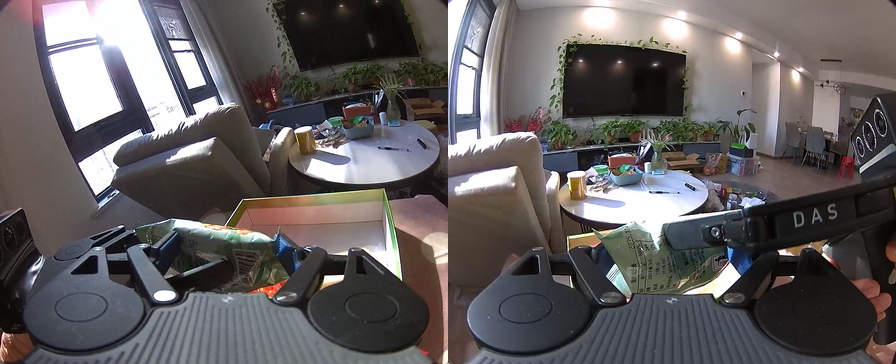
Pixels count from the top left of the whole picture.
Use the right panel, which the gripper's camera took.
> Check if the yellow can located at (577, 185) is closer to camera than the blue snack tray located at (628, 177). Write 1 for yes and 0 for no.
1
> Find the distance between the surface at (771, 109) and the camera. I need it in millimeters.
The camera is 3920 millimeters from the surface at (771, 109).
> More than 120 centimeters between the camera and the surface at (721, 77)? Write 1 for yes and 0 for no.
1
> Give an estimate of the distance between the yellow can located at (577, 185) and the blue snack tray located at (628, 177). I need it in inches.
It's about 11.1 inches.
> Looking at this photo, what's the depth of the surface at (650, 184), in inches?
About 44.0 inches from the camera.
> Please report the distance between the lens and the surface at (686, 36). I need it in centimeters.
246.5 centimeters or so.
